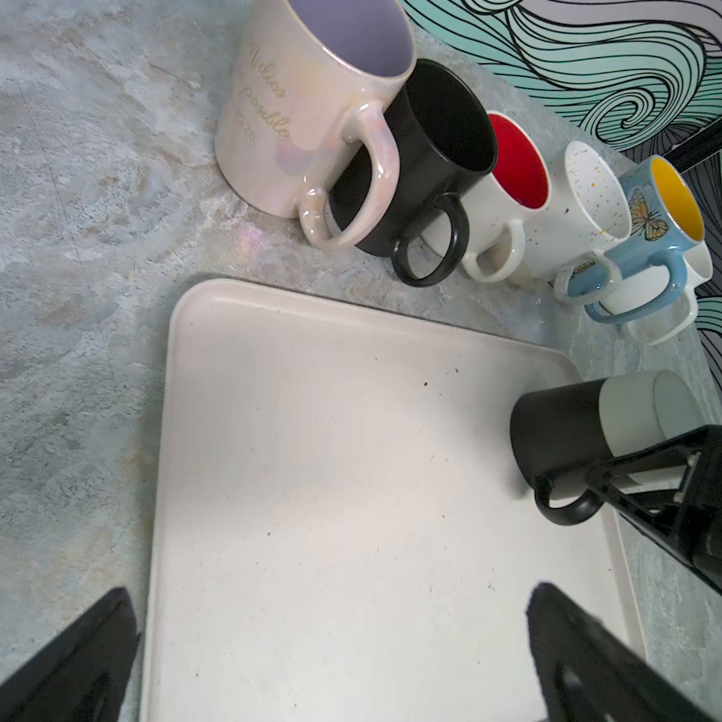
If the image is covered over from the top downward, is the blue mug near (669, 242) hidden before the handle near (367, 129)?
No.
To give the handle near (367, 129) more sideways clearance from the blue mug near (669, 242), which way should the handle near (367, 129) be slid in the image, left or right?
Left.
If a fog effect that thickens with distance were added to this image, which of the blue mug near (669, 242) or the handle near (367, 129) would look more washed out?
The blue mug.
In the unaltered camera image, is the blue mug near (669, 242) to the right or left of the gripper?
Right.
